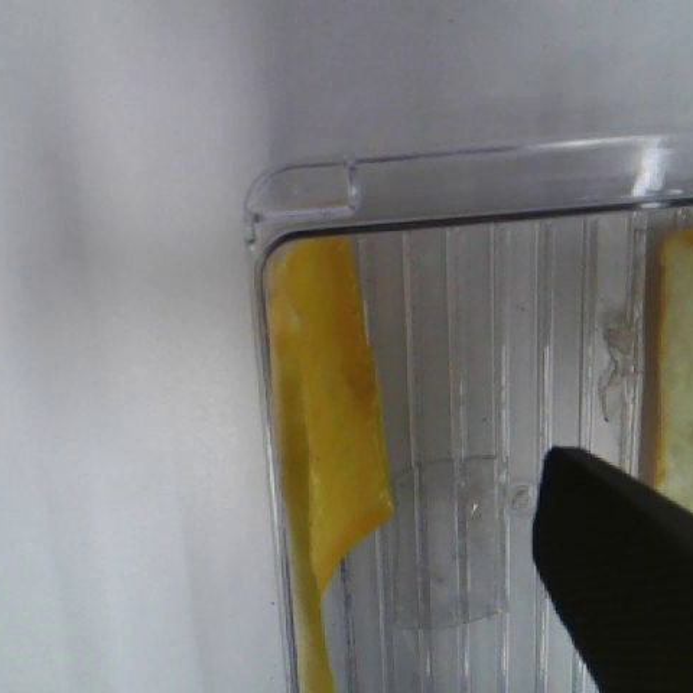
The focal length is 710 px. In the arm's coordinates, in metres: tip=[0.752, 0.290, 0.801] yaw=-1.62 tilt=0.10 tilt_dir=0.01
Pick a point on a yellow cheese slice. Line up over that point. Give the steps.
Yellow cheese slice: pixel (325, 389)
Where the gripper would land: (257, 364)
Offset right in the picture ≈ 0.015 m
Offset up in the picture ≈ 0.007 m, ignoring height (the point only appears below the landing spot because of the viewpoint)
Picture right, in the arm's axes = (cos(yaw), sin(yaw)) = (cos(-1.62), sin(-1.62)) = (-0.049, -0.999)
Picture up, in the arm's axes = (-sin(yaw), cos(yaw)) = (0.999, -0.049)
Move = offset right × picture right + offset up × picture up = 0.015 × (-0.049, -0.999) + 0.007 × (0.999, -0.049) = (0.006, -0.015) m
New position = tip + move = (0.752, 0.290) + (0.006, -0.015) = (0.758, 0.275) m
Distance to move = √(0.006² + (-0.015)²) = 0.016 m
Lined up to begin with (within 0.02 m)? 0.016 < 0.02, so yes
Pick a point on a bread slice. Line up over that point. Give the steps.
Bread slice: pixel (690, 441)
Where the gripper would land: (257, 364)
Offset right in the picture ≈ 0.104 m
Offset up in the picture ≈ -0.010 m
Picture right, in the arm's axes = (cos(yaw), sin(yaw)) = (cos(-1.62), sin(-1.62)) = (-0.049, -0.999)
Picture up, in the arm's axes = (-sin(yaw), cos(yaw)) = (0.999, -0.049)
Move = offset right × picture right + offset up × picture up = 0.104 × (-0.049, -0.999) + (-0.010) × (0.999, -0.049) = (-0.015, -0.103) m
New position = tip + move = (0.752, 0.290) + (-0.015, -0.103) = (0.737, 0.187) m
Distance to move = √((-0.015)² + (-0.103)²) = 0.104 m
Lined up to begin with (within 0.02 m)? 0.104 ≥ 0.02, so no
